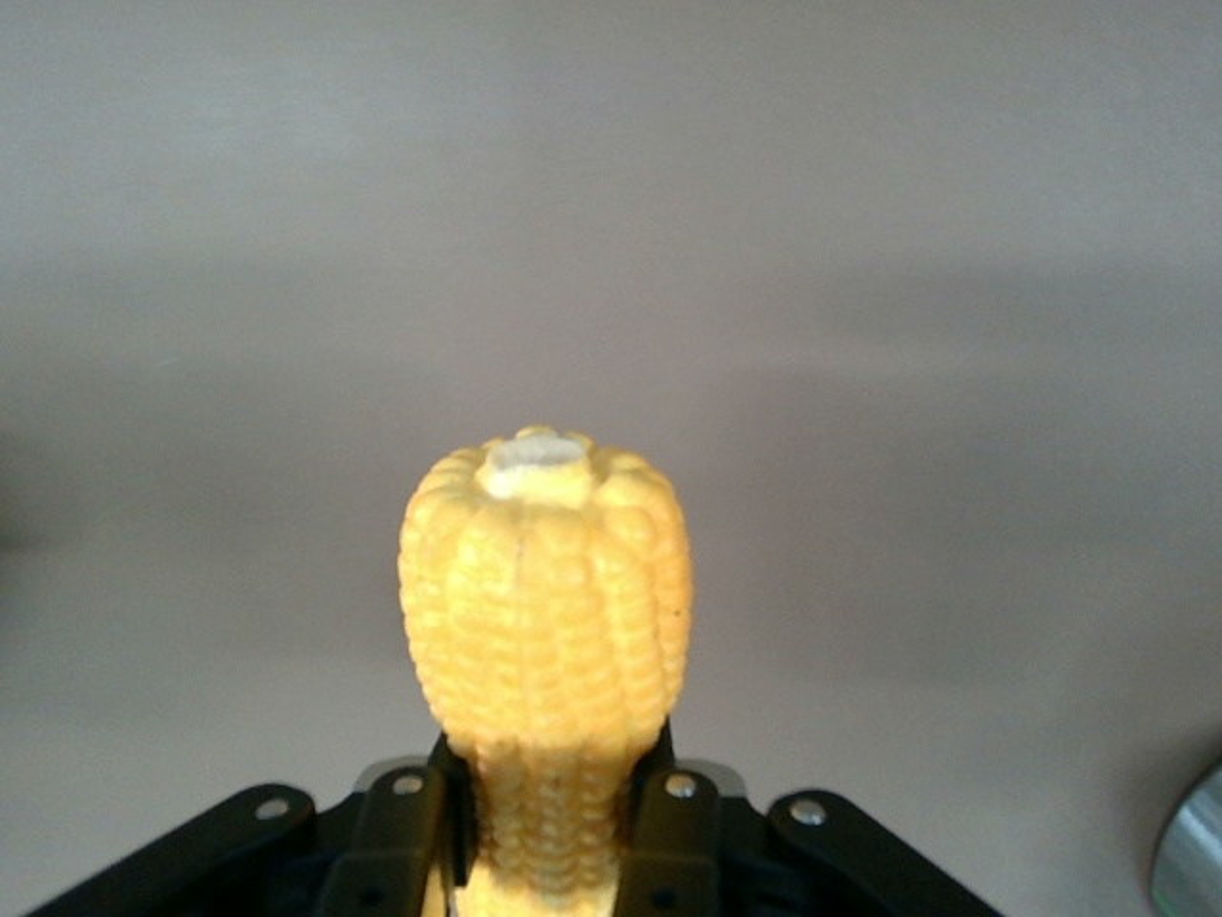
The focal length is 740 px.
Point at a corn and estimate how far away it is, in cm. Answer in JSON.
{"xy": [545, 564], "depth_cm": 10.4}
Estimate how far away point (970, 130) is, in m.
0.305
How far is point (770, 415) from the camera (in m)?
0.353
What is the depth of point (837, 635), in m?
0.392
